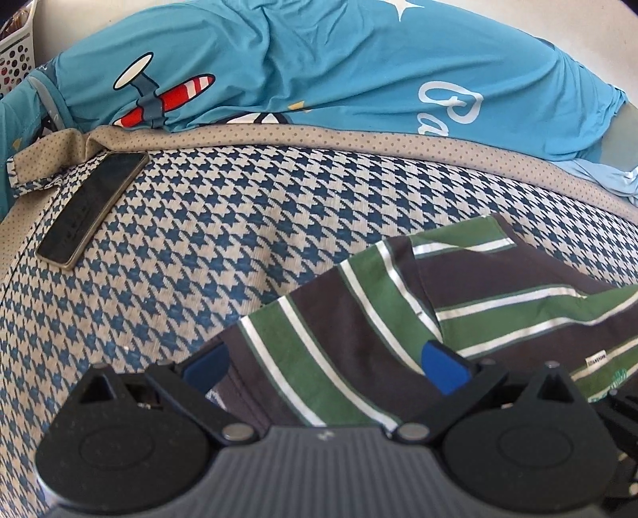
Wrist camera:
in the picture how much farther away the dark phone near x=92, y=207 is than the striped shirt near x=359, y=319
~0.034 metres
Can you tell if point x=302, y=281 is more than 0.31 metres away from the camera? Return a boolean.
False
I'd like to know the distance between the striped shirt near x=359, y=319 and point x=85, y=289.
~0.236 metres
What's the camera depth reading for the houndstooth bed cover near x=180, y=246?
~0.228 metres
